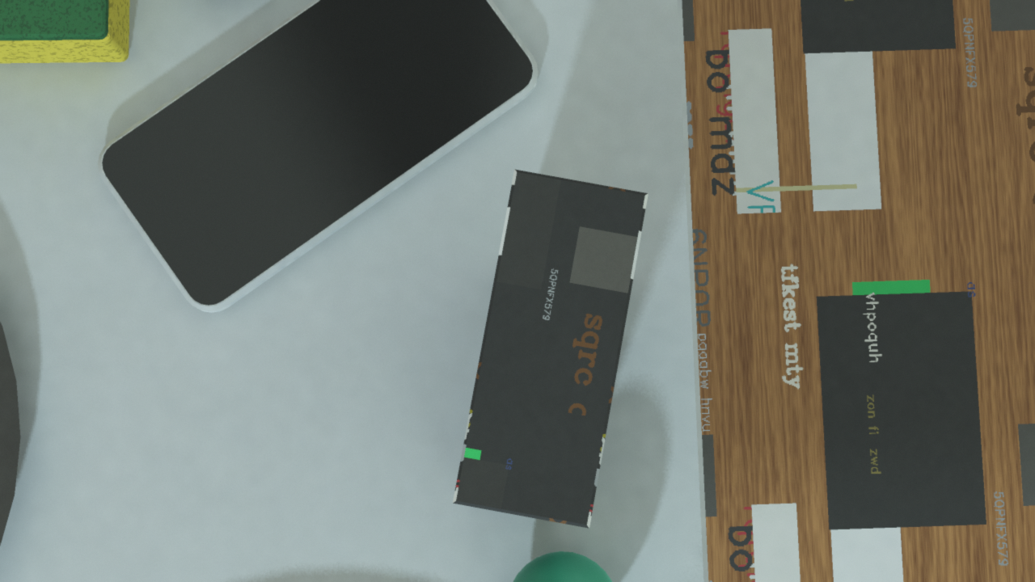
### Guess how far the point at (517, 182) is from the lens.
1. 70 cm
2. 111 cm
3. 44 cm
3.

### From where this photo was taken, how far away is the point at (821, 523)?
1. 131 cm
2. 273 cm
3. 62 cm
1.

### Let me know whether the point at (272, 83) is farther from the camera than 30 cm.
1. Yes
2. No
1.

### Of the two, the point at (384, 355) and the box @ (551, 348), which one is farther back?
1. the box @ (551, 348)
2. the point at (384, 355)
2.

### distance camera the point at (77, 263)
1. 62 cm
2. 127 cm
1.

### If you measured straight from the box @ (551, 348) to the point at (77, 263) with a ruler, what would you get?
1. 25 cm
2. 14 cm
1.

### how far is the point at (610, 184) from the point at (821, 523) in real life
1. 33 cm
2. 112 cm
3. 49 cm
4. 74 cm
4.

